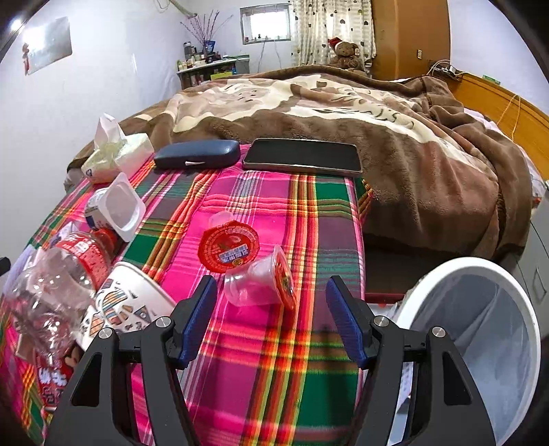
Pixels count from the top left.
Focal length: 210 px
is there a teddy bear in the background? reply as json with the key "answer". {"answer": "yes"}
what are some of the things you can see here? gripper fingers, striped cloth, tissue box, blanket, white tub, teddy bear, window
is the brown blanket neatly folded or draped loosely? it's draped loosely with lots of wrinkles.
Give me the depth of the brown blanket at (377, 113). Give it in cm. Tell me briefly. 55.5 cm, roughly.
